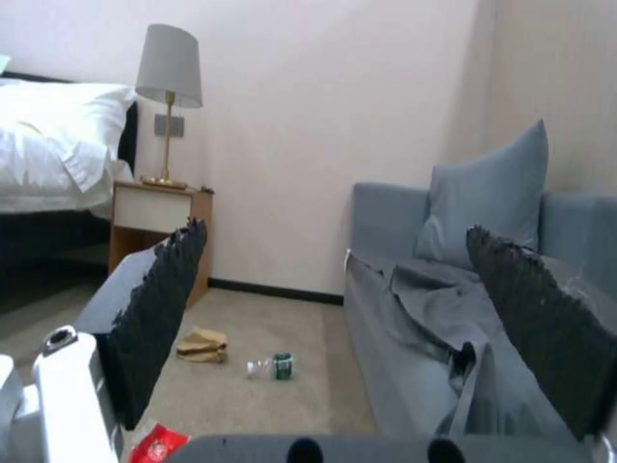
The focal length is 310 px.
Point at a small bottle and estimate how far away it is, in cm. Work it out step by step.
Pixel: (277, 367)
Edges: (247, 366), (292, 366)
Apparent span = 292 - 247 = 45 px
Actual span ≈ 15.1 cm
Depth = focal length · actual span / apparent span = 310 · 15.1 / 45 = 104.0 cm
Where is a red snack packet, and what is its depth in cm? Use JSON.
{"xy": [161, 442], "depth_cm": 68.1}
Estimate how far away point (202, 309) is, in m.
1.555
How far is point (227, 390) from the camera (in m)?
0.972
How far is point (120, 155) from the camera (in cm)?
178.3
